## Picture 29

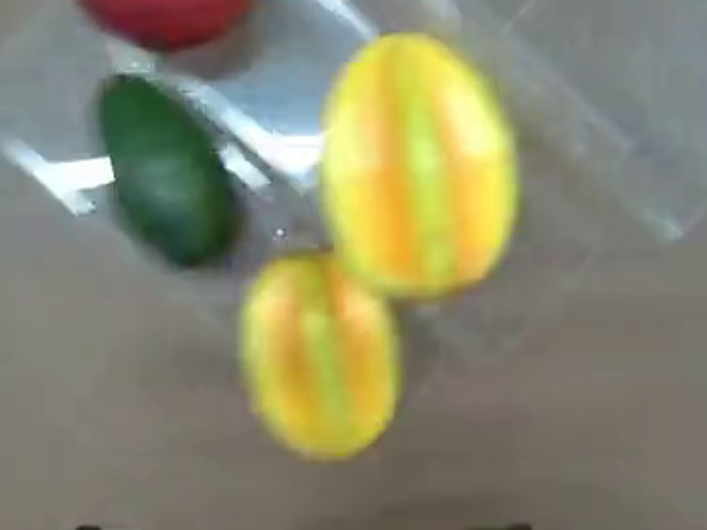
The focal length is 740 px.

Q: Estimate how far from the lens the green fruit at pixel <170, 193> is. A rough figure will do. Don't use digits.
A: thirteen inches
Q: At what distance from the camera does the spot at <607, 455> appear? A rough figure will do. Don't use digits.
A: seventeen inches
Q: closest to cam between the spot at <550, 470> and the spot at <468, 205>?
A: the spot at <468, 205>
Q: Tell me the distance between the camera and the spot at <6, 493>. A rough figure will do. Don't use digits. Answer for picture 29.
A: seventeen inches
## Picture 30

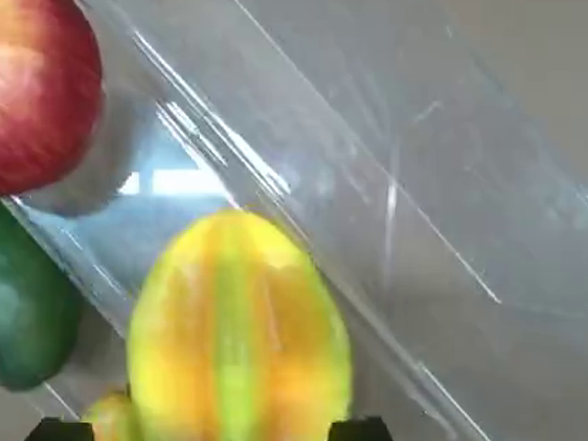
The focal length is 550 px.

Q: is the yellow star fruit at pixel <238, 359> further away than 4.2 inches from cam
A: yes
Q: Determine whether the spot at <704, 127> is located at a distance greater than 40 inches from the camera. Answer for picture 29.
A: no
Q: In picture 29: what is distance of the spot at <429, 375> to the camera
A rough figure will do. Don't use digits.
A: seventeen inches
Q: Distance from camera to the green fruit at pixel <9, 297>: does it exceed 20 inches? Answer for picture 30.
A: no
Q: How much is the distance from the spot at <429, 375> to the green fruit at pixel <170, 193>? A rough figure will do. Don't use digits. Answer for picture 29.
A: seven inches
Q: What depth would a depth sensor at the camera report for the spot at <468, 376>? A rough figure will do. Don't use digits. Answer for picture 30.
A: thirteen inches
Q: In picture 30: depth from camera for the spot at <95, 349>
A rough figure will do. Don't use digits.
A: twelve inches
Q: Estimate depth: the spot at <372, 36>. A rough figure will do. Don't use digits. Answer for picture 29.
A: sixteen inches
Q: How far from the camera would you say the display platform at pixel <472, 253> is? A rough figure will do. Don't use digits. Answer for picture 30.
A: thirteen inches
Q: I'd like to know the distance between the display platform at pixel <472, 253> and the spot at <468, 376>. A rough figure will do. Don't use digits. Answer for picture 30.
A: three inches
